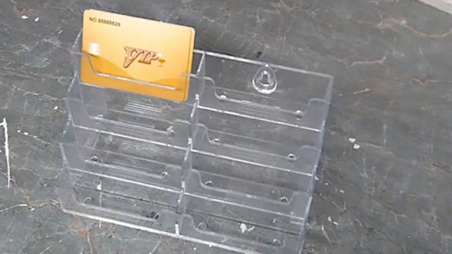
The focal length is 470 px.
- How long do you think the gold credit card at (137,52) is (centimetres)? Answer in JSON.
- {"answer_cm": 8.8}
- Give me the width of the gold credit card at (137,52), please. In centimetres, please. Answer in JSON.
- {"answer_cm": 5.5}
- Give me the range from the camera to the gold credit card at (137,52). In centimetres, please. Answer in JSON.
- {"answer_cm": 36.8}
